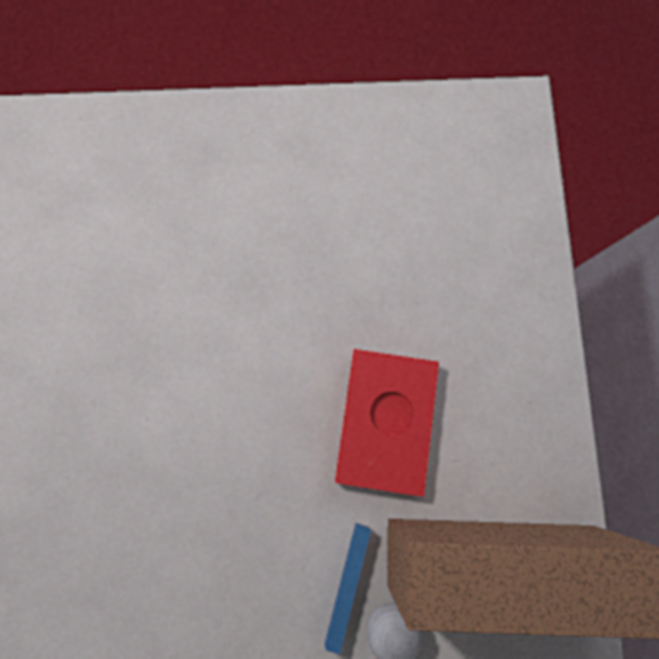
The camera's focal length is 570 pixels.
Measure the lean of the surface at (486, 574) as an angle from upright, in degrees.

90 deg

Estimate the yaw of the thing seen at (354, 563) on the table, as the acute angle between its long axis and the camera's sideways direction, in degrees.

75 deg

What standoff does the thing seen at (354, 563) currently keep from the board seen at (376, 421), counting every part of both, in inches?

1 inch

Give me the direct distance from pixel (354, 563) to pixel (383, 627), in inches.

2 inches

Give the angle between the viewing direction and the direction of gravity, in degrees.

10 deg

